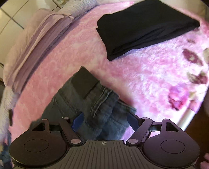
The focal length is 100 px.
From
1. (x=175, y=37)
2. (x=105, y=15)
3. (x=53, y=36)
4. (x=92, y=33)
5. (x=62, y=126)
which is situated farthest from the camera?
(x=53, y=36)

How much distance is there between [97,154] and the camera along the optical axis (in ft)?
0.157

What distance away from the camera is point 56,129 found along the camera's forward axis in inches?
3.17

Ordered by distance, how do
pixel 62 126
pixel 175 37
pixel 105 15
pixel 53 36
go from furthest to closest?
pixel 53 36, pixel 105 15, pixel 175 37, pixel 62 126

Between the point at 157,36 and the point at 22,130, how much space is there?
743 mm

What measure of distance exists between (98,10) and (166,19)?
0.505m

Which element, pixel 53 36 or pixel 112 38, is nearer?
pixel 112 38

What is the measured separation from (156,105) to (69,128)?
16.6cm

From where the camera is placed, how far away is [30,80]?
55.3 centimetres

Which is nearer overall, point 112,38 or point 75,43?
point 112,38

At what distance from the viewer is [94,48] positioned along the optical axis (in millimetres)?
336

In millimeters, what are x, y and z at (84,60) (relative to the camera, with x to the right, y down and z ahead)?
(-62, -105, 334)

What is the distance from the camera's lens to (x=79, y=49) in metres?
0.383

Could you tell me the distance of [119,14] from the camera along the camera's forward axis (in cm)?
27.0

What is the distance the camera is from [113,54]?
250 millimetres

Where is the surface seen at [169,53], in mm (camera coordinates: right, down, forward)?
(170, -94, 194)

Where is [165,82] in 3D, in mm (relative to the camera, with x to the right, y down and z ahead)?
(134, -18, 178)

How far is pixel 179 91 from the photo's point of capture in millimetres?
155

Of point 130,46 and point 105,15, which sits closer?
point 130,46

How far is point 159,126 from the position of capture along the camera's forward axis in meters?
0.076

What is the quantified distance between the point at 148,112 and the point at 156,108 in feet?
0.063

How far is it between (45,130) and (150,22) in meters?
0.307

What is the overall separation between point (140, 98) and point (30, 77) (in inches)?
28.34
